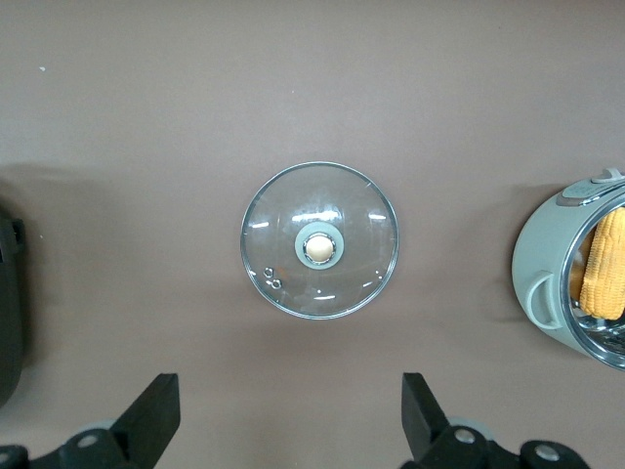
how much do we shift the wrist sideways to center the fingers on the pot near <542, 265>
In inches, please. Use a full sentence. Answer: The horizontal offset in the image from the tool tip to the pot near <542, 265> is 12.0 inches right.
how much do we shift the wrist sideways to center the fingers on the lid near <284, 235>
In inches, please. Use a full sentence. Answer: The horizontal offset in the image from the tool tip to the lid near <284, 235> is 1.5 inches left.
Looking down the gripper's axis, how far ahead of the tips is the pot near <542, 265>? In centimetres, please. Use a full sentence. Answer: Measured along the approach axis, the fingertips are short of the pot near <542, 265> by 32.5 centimetres.
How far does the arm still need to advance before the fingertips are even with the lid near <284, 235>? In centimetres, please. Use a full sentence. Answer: The fingertips would draw level with the lid near <284, 235> after a forward move of 41.2 centimetres.
